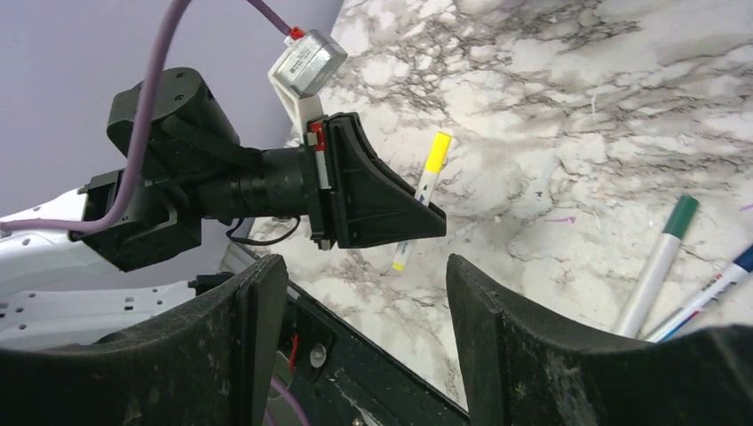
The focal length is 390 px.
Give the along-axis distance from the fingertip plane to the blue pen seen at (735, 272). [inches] About 1.9 inches
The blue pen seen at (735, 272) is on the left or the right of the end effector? Right
